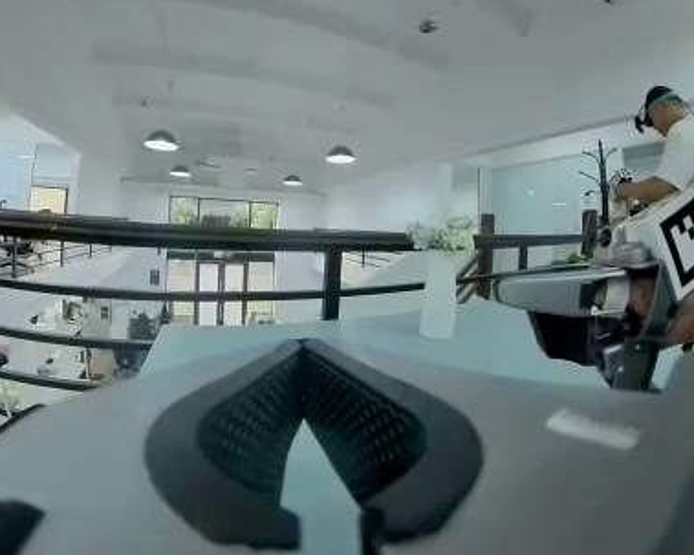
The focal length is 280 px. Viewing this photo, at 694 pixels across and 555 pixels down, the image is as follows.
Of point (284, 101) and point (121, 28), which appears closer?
point (121, 28)

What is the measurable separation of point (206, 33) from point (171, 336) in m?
3.952

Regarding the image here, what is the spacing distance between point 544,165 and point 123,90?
7427mm

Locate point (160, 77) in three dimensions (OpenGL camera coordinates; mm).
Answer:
(-2914, 3070, -2964)

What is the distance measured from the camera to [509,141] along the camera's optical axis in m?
3.077

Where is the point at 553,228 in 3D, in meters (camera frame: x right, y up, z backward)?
(3.472, 0.650, -4.167)

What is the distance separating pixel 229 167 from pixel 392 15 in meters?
4.550

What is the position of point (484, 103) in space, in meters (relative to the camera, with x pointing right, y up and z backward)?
(2.019, 2.289, -3.240)

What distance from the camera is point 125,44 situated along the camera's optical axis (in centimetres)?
213.5

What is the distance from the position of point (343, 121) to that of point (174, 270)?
232.54 inches

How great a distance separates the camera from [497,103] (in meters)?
3.081

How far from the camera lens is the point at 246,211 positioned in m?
5.834

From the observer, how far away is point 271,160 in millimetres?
5856

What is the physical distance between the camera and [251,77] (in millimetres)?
3409

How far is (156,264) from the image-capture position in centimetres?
637.8

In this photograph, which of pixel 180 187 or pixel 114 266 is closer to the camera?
pixel 114 266

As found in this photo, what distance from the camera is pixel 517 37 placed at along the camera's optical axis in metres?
2.540

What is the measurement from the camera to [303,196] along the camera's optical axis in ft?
20.354

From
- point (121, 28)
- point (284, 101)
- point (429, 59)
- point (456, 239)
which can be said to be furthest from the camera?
point (284, 101)

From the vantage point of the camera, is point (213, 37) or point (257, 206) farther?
point (257, 206)

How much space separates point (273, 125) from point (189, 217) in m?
2.804

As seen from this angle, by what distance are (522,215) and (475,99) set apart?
2.316m

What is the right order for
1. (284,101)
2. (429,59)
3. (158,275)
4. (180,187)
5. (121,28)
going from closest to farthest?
(121,28) < (429,59) < (284,101) < (180,187) < (158,275)
